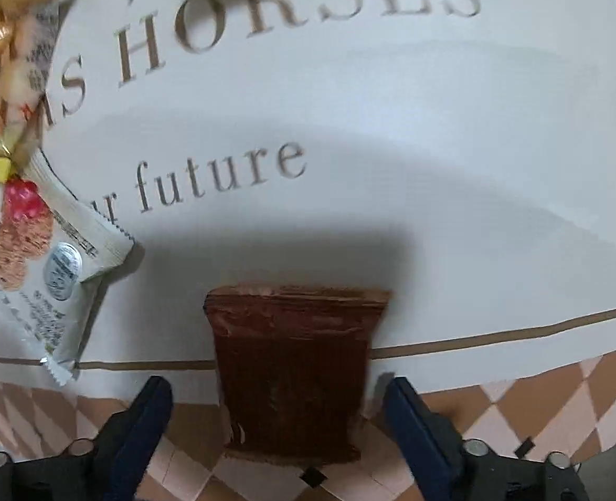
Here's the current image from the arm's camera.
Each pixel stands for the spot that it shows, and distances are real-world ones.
Question: how far pixel (x=291, y=234) from pixel (x=219, y=64)
A rough figure will do.
Answer: roughly 6 centimeters

Question: Is pixel (x=156, y=467) less than 8 centimeters from the camera?
Answer: nope

Question: distance from camera to pixel (x=219, y=64)? A rough figure will do.
Answer: roughly 8 centimeters

Question: How far does the camera sit from pixel (x=357, y=230)? A rough figure will do.
Answer: roughly 9 centimeters

